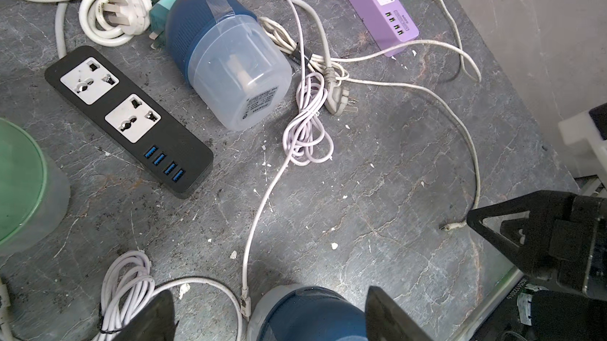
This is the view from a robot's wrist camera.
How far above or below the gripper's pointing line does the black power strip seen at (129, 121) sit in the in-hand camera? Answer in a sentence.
According to the wrist camera, the black power strip seen at (129, 121) sits relative to the claw's center line at 2.3 centimetres up.
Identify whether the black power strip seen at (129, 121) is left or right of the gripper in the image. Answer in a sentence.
The lateral correction needed for the black power strip seen at (129, 121) is to the left.
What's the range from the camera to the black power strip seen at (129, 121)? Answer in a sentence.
The distance between the lens and the black power strip seen at (129, 121) is 22.0 centimetres.
